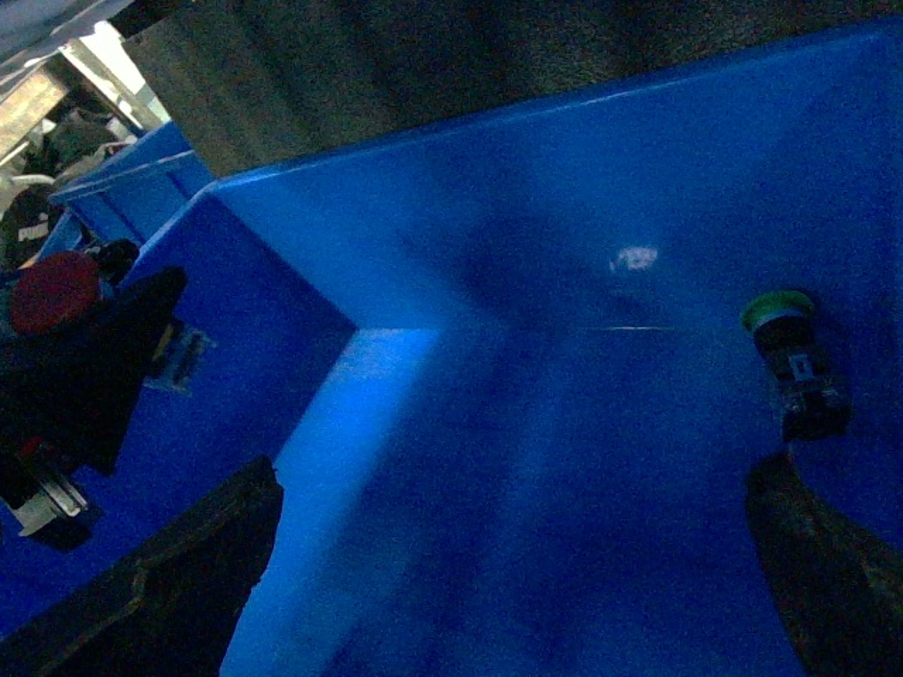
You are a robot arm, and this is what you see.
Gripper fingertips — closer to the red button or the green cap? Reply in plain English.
Among the red button and the green cap, the end effector's fingertips are closer to the red button.
